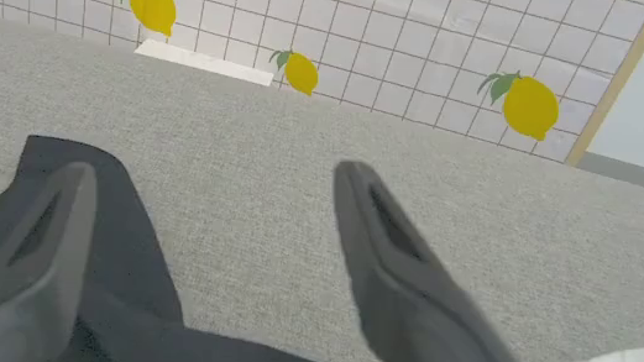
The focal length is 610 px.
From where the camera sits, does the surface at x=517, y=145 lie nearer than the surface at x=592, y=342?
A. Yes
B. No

B. No

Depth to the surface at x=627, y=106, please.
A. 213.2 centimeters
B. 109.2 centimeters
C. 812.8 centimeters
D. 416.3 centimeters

B. 109.2 centimeters

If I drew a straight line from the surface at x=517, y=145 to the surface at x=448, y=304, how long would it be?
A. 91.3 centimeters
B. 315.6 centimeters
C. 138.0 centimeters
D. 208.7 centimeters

A. 91.3 centimeters

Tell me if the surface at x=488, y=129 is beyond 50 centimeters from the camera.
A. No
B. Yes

B. Yes

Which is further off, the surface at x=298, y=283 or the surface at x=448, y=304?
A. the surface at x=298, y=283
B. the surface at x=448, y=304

A. the surface at x=298, y=283

